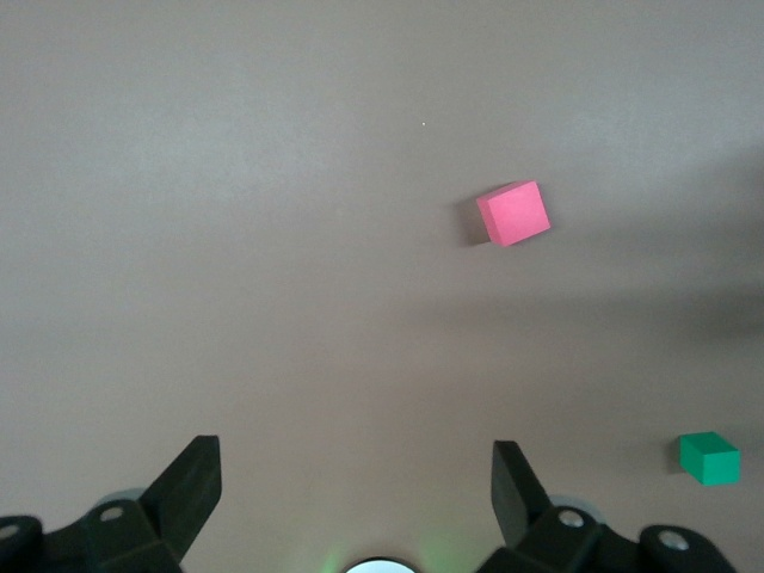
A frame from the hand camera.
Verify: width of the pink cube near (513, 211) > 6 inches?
No
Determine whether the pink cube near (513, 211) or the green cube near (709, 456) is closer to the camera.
pink cube
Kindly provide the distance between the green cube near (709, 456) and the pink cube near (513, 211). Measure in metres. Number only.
0.436
